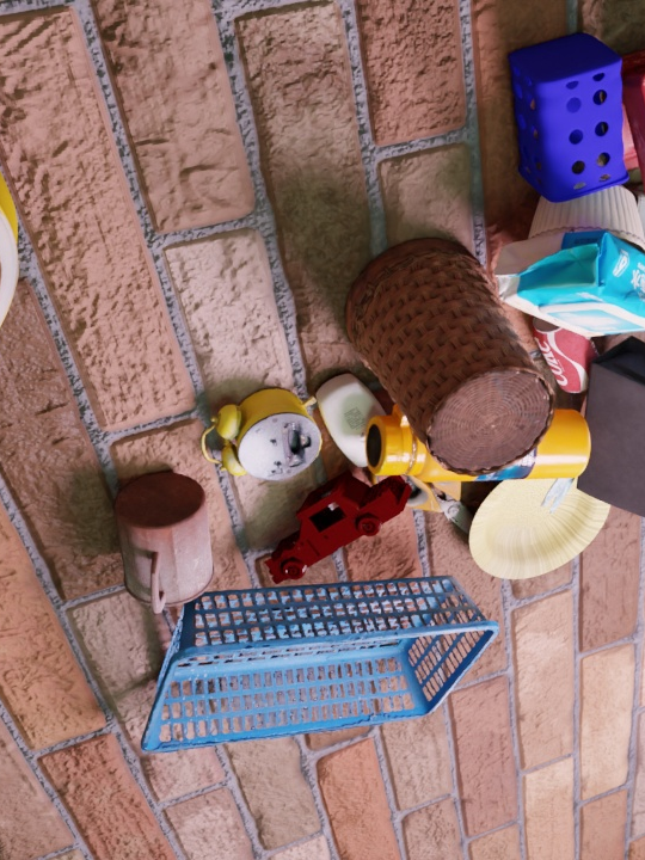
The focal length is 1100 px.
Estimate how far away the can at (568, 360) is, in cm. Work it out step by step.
Edges: (533, 329), (598, 354)
Actual size across the line of sight ~ 7.4 cm
Size in the image = sqrt((598 - 533)**2 + (354 - 329)**2) = 70 px
Distance from the camera = focal length * actual size / size in the image = 1100 * 7.4 / 70 = 116.3 cm
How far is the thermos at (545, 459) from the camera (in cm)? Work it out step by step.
Edges: (365, 443), (591, 448)
Actual size across the line of sight ~ 23.5 cm
Size in the image = sqrt((591 - 365)**2 + (448 - 443)**2) = 226 px
Distance from the camera = focal length * actual size / size in the image = 1100 * 23.5 / 226 = 114.4 cm
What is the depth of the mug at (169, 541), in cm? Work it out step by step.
Edges: (154, 472), (174, 607)
Actual size across the line of sight ~ 13.4 cm
Size in the image = sqrt((174 - 154)**2 + (607 - 472)**2) = 136 px
Distance from the camera = focal length * actual size / size in the image = 1100 * 13.4 / 136 = 108.4 cm
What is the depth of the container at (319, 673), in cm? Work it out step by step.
Edges: (159, 676), (497, 633)
Actual size across the line of sight ~ 38.7 cm
Size in the image = sqrt((497 - 159)**2 + (676 - 633)**2) = 341 px
Distance from the camera = focal length * actual size / size in the image = 1100 * 38.7 / 341 = 124.8 cm
